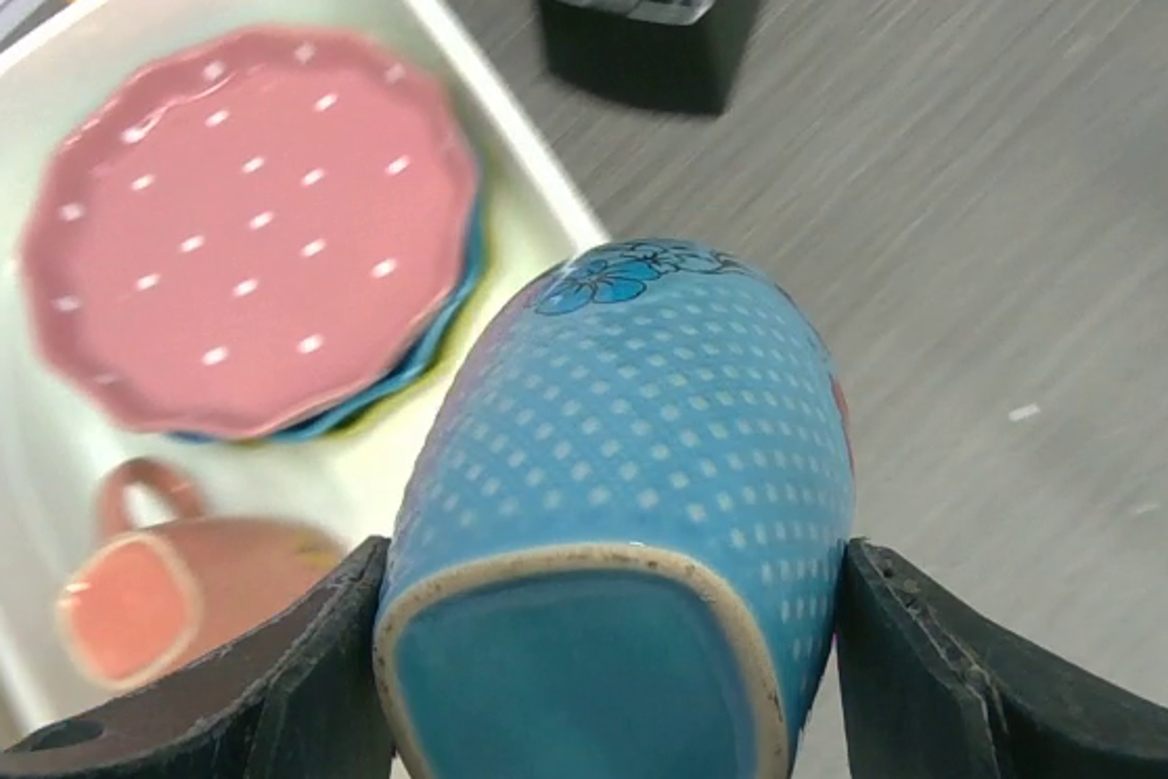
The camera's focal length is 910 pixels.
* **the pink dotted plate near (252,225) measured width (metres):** 0.20
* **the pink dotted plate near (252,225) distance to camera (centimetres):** 39
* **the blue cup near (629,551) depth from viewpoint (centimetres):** 11
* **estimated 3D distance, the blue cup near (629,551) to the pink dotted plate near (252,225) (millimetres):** 353
